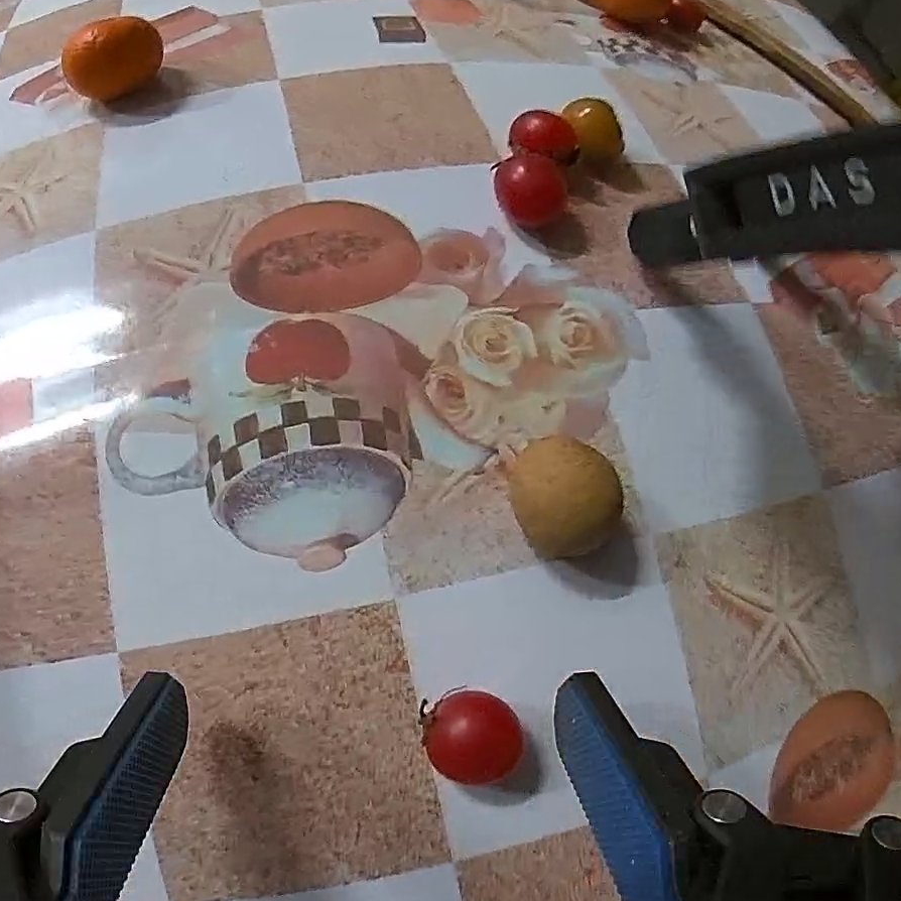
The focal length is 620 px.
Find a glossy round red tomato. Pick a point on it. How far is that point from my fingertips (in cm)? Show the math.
Where the fingertips would meet: pixel (369, 679), depth ≈ 13.1 cm
Glossy round red tomato: pixel (473, 737), depth ≈ 11.5 cm
Ahead = object depth − fingertip depth = 11.5 − 13.1 = -1.6 cm
Right of the fingertips ≈ 2.0 cm
Down from the fingertips ≈ 0.8 cm
Straight-line distance = √(ahead² + right² + down²) = √((-1.6)² + 2.0² + 0.8²) = 2.7 cm
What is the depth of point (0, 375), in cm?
15.2
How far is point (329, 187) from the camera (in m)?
0.17
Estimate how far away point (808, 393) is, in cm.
15.7
